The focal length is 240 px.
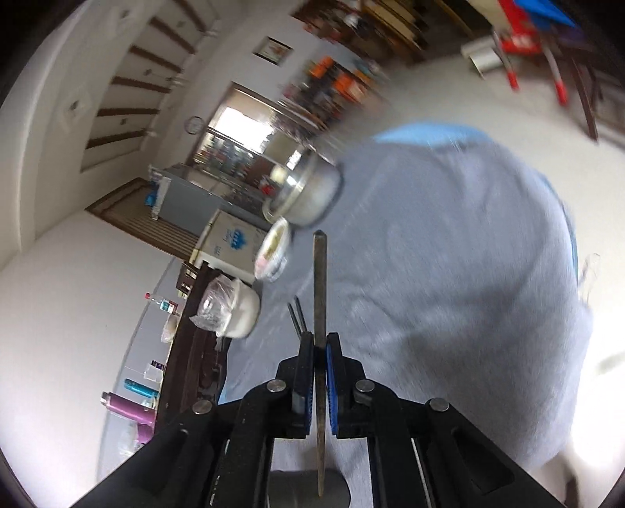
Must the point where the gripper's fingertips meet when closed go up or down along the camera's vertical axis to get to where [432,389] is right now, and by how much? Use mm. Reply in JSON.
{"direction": "down", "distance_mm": 65}

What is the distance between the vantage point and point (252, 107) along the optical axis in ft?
11.984

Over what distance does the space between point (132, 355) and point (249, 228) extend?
185.0cm

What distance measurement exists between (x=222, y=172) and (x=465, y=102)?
388.2 cm

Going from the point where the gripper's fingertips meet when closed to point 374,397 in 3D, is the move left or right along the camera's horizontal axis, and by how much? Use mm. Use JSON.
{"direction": "right", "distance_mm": 17}

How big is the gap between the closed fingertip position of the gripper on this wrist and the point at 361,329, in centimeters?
17.7

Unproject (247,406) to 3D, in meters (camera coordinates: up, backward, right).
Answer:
(-0.040, -0.064, -0.021)

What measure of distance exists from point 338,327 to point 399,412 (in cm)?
27.7

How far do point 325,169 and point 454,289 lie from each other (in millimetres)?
396

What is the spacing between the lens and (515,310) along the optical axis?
0.143 meters

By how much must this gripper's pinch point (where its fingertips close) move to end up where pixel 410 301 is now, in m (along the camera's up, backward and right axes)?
(0.009, -0.118, 0.101)

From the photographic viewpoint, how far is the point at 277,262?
61.7 centimetres

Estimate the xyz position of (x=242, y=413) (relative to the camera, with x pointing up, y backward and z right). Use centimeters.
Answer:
(-4.1, -6.1, -2.2)

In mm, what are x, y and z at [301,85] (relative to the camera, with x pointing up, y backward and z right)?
(3323, -3218, -269)

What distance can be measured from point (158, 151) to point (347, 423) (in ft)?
16.814

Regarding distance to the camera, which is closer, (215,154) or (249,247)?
(249,247)

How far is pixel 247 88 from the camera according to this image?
326.0 cm

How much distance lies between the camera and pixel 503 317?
15.1 centimetres

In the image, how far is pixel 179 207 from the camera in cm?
266.5

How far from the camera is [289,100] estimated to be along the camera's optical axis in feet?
11.419

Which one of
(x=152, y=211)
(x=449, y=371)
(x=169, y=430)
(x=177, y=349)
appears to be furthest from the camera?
(x=152, y=211)

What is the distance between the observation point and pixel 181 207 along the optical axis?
8.754ft

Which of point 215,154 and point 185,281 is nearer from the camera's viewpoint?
point 185,281

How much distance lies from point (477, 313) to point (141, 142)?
4514 millimetres

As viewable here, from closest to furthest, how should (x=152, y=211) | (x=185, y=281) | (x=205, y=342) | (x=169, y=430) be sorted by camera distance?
(x=169, y=430) < (x=205, y=342) < (x=185, y=281) < (x=152, y=211)

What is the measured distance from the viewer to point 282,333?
0.478 meters

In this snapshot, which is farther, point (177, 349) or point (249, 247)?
point (249, 247)
